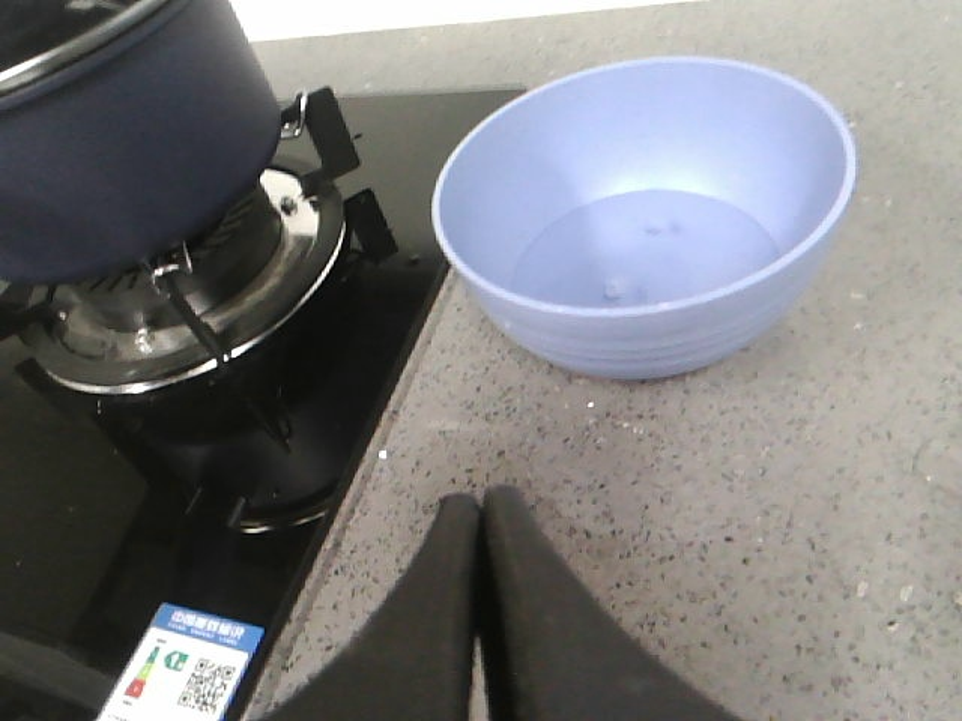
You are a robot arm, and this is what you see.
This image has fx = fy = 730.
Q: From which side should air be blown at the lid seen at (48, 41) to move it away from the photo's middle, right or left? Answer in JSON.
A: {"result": "right"}
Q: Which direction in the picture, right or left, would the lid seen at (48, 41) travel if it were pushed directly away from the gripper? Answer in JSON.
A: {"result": "left"}
